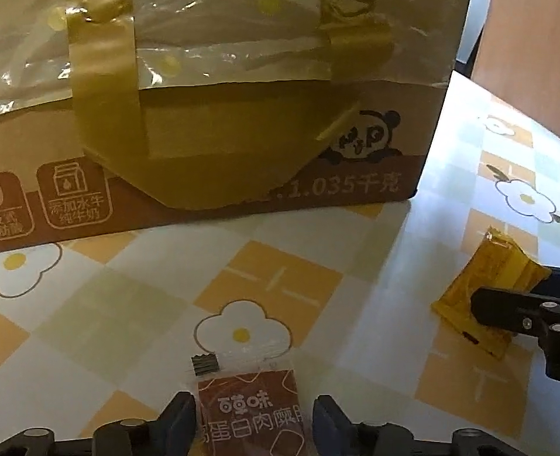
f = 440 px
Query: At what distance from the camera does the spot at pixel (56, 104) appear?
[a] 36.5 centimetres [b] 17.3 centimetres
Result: b
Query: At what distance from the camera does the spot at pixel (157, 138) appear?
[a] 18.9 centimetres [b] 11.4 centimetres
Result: a
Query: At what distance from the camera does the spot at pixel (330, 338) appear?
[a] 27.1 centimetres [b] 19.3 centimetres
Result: b
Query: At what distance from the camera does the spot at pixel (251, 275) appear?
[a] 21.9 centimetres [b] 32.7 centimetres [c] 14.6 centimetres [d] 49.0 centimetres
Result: a
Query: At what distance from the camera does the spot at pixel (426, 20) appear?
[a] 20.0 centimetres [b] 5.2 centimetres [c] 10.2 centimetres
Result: a
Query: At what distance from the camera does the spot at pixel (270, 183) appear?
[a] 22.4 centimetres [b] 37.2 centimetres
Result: a
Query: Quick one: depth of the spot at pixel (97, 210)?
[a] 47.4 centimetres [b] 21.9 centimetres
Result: b
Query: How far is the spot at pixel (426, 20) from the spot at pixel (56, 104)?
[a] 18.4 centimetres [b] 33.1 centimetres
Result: a
